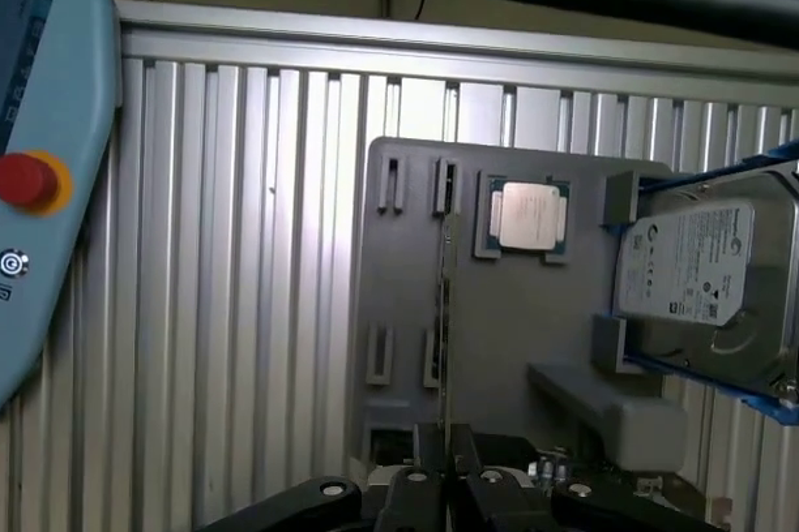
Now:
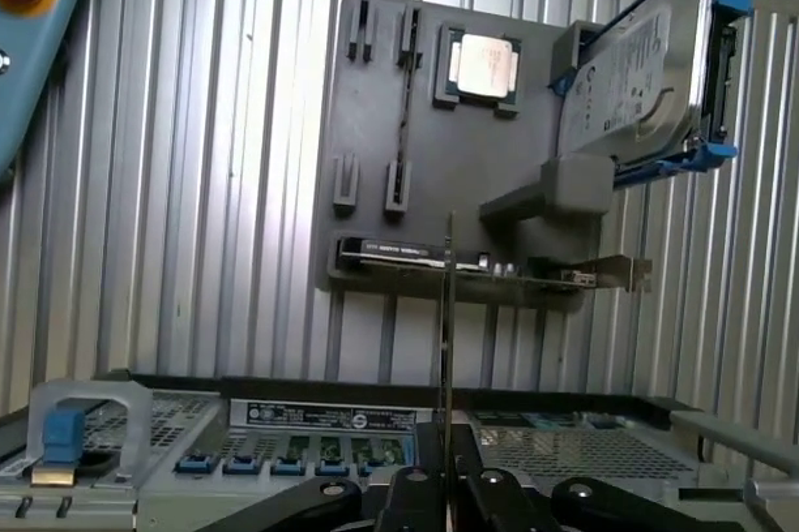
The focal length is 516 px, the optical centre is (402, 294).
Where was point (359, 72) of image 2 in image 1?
[390, 228]
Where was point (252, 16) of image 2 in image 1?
[274, 167]
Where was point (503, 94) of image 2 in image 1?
[550, 246]
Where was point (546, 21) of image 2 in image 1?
[598, 151]
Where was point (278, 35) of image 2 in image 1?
[302, 190]
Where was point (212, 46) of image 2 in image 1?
[233, 207]
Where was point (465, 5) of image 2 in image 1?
[505, 142]
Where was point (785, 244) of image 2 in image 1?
out of view
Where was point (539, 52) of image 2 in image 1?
[590, 189]
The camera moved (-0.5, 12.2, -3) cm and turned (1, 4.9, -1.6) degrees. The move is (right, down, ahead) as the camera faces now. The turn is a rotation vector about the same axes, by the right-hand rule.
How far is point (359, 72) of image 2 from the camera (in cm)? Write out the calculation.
Same point in image 1: (390, 228)
Lens distortion: small
Corrected for the turn = (390, 228) rotated by (-1, -4.9, 1.6) degrees = (347, 236)
Parallax in y = 236 − 72 = 164 px
Pixels from centre = 236 − 294 = -58 px
Depth = (focal length × move down − pixels from centre × move ahead) / parallax = (516 × 12.2 − (-58) × (-3)) / 164 = (6295.2 − 174) / 164 = 6121.2 / 164 = 37.3 cm
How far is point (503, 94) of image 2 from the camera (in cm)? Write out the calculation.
Same point in image 1: (550, 246)
Lens distortion: small
Corrected for the turn = (550, 246) rotated by (-1, -4.9, 1.6) degrees = (504, 259)
Parallax in y = 259 − 94 = 165 px
Pixels from centre = 259 − 294 = -35 px
Depth = (focal length × move down − pixels from centre × move ahead) / parallax = (516 × 12.2 − (-35) × (-3)) / 165 = (6295.2 − 105) / 165 = 6190.2 / 165 = 37.5 cm
